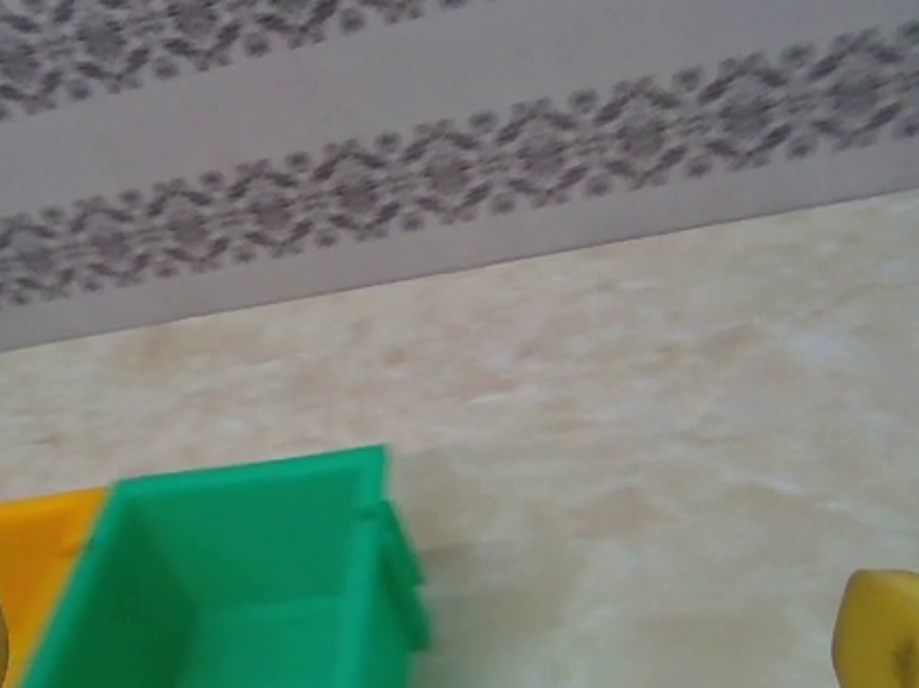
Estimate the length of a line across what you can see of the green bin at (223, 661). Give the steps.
True size: about 13.8 cm
Opposite edges: (50, 624), (428, 624)
Size in the image = 428 - 50 = 378 px
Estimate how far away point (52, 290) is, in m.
0.608
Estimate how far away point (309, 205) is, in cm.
55.0
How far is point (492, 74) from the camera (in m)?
0.492
